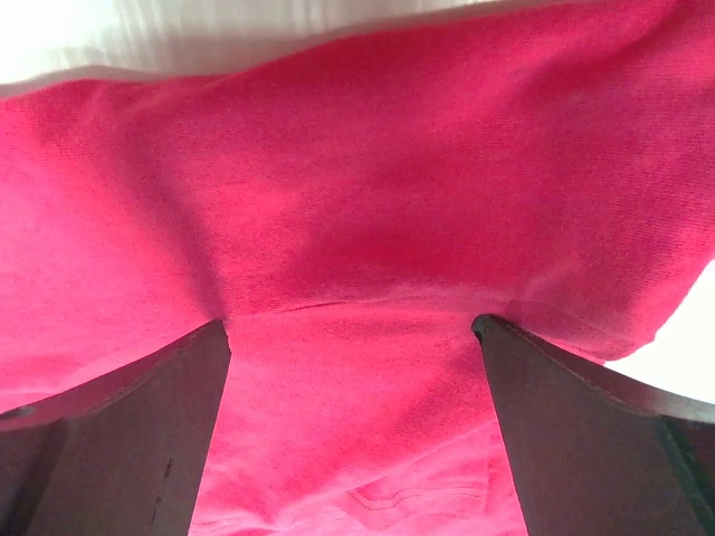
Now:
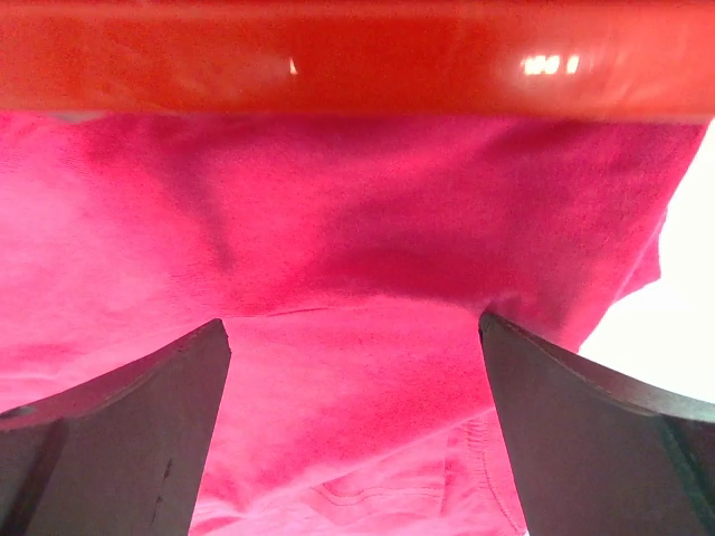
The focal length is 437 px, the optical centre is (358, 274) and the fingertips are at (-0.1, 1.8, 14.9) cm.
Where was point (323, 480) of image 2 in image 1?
[356, 485]
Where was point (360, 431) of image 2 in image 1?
[394, 428]
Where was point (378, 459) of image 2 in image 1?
[414, 459]
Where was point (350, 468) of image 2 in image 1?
[384, 470]
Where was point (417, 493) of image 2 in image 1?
[457, 493]
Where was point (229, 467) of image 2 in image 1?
[253, 475]
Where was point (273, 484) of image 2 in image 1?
[301, 491]
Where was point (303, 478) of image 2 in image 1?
[334, 483]
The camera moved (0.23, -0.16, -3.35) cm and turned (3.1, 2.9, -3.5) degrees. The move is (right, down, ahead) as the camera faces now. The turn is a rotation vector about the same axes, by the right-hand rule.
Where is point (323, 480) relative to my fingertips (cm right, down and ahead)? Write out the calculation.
Match in image 1: (356, 485)
Lens distortion: small
Corrected for the turn = (356, 485) rotated by (-3.1, -2.9, 3.5) degrees = (319, 514)
Shift in y = 514 - 480 = 34 px
Pixels from centre = 514 - 274 = 240 px
Depth = (focal length * move down - pixels from centre * move ahead) / shift = (437 * (-0.16) - 240 * (-3.35)) / 34 = (-69.92 - (-804)) / 34 = 734.08 / 34 = 21.6 cm
Right of the camera = (x - centre x) * depth / focal length = (323 - 358) * 21.6 / 437 = -1.7 cm
Down from the camera = (y - centre y) * depth / focal length = (480 - 274) * 21.6 / 437 = 10.2 cm
Offset = (right, down, depth) - fingertips = (-1.7, 10.2, 21.6) - (-0.1, 1.8, 14.9) = (-1.6, 8.4, 6.7) cm
Between the fingers? no
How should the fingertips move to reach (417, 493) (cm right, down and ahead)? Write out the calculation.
Match in image 1: (457, 493)
Lens distortion: small
Corrected for the turn = (457, 493) rotated by (-3.1, -2.9, 3.5) degrees = (422, 526)
Shift in y = 526 - 493 = 33 px
Pixels from centre = 526 - 274 = 252 px
Depth = (focal length * move down - pixels from centre * move ahead) / shift = (437 * (-0.16) - 252 * (-3.35)) / 33 = (-69.92 - (-844.2)) / 33 = 774.28 / 33 = 23.5 cm
Right of the camera = (x - centre x) * depth / focal length = (417 - 358) * 23.5 / 437 = 3.2 cm
Down from the camera = (y - centre y) * depth / focal length = (493 - 274) * 23.5 / 437 = 11.8 cm
Offset = (right, down, depth) - fingertips = (3.2, 11.8, 23.5) - (-0.1, 1.8, 14.9) = (3.3, 10.0, 8.6) cm
Between the fingers? no
